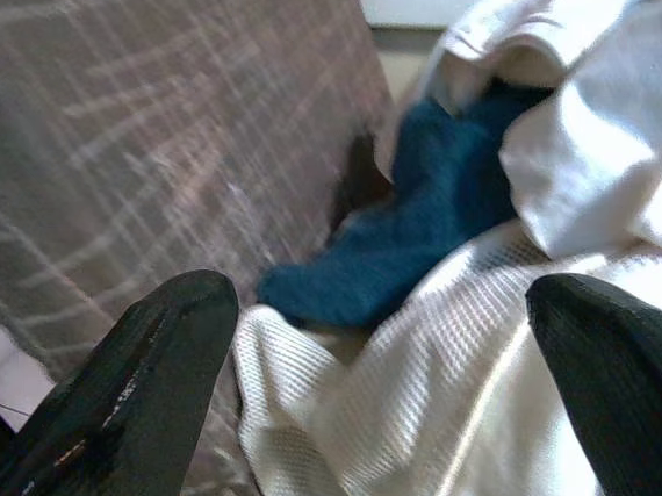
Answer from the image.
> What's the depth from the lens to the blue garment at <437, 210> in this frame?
roughly 21.7 cm
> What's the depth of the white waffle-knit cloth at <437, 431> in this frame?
roughly 13.6 cm
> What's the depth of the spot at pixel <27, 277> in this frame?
roughly 16.1 cm
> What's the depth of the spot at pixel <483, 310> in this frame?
roughly 14.5 cm
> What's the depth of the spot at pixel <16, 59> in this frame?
roughly 15.4 cm
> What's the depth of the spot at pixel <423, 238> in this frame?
roughly 21.7 cm
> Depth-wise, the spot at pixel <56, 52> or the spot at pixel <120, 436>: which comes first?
the spot at pixel <120, 436>
